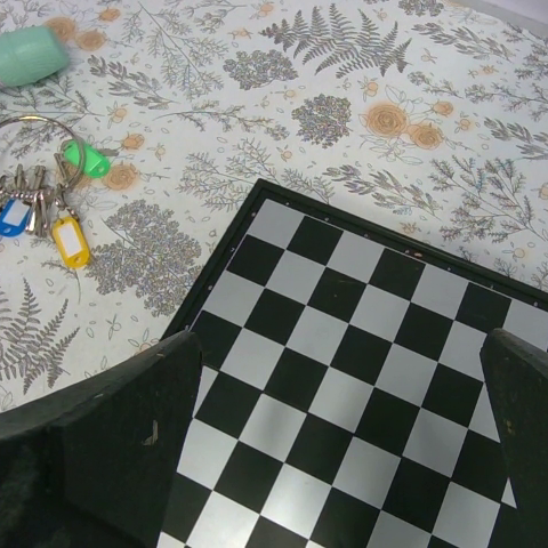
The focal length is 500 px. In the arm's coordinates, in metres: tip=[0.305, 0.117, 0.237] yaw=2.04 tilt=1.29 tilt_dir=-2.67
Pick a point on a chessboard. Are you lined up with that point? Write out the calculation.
Chessboard: at (340, 456)
Going straight down, the gripper lands at: (344, 427)
Gap right in the image: about -0.003 m
Gap up in the image: about -0.019 m
Image right, in the arm's axes = (cos(yaw), sin(yaw)) = (cos(2.04), sin(2.04)) = (-0.452, 0.892)
Image up, in the arm's axes = (-sin(yaw), cos(yaw)) = (-0.892, -0.452)
Move = gap right * image right + gap up * image up = -0.003 * (-0.452, 0.892) + (-0.019) * (-0.892, -0.452) = (0.018, 0.006) m
Target = tip + move = (0.305, 0.117) + (0.018, 0.006) = (0.323, 0.123) m
Distance to move = sqrt(0.018^2 + 0.006^2) = 0.019 m
Lined up (within 0.02 m)? 0.019 < 0.02, so yes
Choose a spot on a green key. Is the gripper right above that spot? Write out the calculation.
Green key: at (95, 160)
Going straight down, the gripper lands at: (344, 427)
Gap right in the image: about -0.228 m
Gap up in the image: about 0.234 m
Image right, in the arm's axes = (cos(yaw), sin(yaw)) = (cos(2.04), sin(2.04)) = (-0.452, 0.892)
Image up, in the arm's axes = (-sin(yaw), cos(yaw)) = (-0.892, -0.452)
Move = gap right * image right + gap up * image up = -0.228 * (-0.452, 0.892) + 0.234 * (-0.892, -0.452) = (-0.106, -0.309) m
Target = tip + move = (0.305, 0.117) + (-0.106, -0.309) = (0.199, -0.192) m
Distance to move = sqrt((-0.106)^2 + (-0.309)^2) = 0.327 m
Lined up (within 0.02 m)? 0.327 >= 0.02, so no
